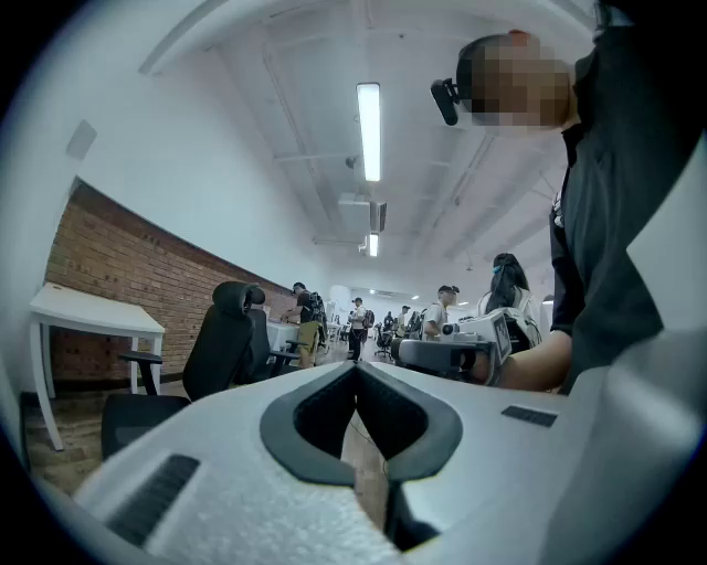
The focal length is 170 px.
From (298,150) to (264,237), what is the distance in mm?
1401

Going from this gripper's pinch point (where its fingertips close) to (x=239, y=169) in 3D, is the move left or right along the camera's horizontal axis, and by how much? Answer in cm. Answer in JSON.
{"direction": "left", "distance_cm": 142.6}

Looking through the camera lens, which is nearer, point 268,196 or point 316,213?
point 268,196

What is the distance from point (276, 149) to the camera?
76.11 inches

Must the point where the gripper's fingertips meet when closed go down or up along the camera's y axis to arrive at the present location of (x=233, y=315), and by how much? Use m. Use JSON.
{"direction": "down", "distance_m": 0.103}

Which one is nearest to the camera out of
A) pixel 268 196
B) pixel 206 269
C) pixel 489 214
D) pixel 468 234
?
pixel 206 269

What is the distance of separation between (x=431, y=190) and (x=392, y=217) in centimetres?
115.1

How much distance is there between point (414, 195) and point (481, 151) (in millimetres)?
1463

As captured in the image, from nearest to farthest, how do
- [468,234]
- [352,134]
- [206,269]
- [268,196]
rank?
1. [206,269]
2. [352,134]
3. [268,196]
4. [468,234]

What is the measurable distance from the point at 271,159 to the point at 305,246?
2.047 meters

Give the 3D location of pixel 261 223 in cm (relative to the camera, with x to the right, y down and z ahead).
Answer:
(-142.2, -83.7, 220.4)

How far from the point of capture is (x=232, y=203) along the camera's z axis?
1608 millimetres

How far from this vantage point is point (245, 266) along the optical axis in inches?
80.84

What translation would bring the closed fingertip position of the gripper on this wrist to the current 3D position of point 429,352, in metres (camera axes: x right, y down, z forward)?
(0.071, 0.027, 0.057)

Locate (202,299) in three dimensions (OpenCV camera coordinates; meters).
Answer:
(-1.740, 0.224, 1.477)

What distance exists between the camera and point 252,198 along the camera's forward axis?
6.248 ft

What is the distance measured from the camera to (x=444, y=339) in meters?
0.234

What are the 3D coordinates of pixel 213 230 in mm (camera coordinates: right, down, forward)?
(-1559, -542, 1445)

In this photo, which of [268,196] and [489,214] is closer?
[268,196]

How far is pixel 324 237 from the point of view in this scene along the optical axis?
4.398 metres

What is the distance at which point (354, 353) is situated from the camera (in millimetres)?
4074

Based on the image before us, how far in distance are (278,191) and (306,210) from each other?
40.63 inches

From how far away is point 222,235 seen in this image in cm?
158.0

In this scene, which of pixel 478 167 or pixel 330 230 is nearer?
pixel 478 167

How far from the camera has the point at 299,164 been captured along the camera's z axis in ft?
7.459

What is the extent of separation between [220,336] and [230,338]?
66mm

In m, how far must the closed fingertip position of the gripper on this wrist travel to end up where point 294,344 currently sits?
1.820
